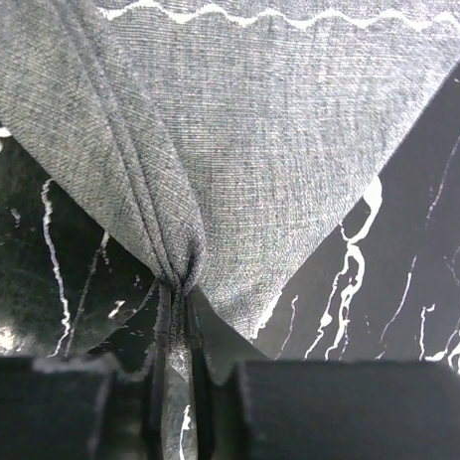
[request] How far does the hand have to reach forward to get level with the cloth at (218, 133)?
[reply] 35 mm.
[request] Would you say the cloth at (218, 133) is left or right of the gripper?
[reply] Right.
